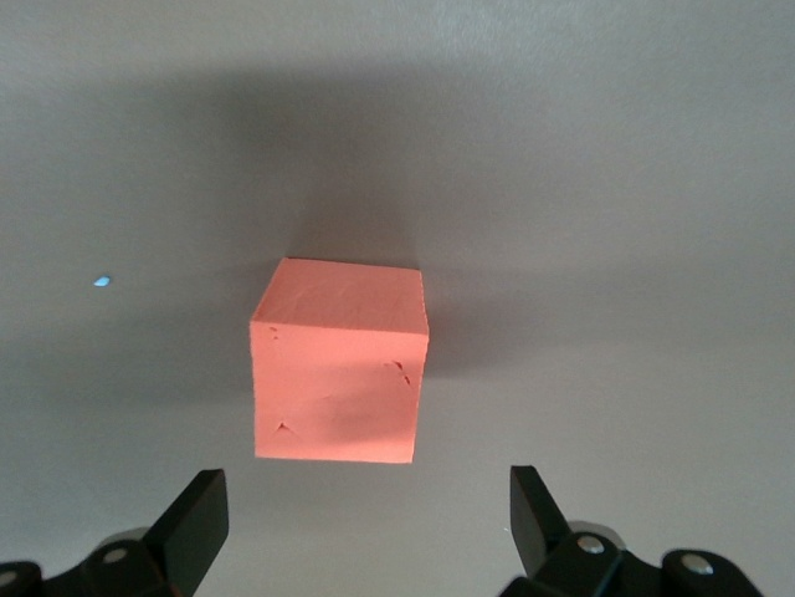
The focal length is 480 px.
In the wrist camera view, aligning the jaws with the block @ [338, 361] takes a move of 1 cm to the left and 3 cm up.
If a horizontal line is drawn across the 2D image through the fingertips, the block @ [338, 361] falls above it.
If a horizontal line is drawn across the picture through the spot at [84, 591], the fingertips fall above it.
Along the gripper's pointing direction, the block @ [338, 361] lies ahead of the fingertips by 2 cm.
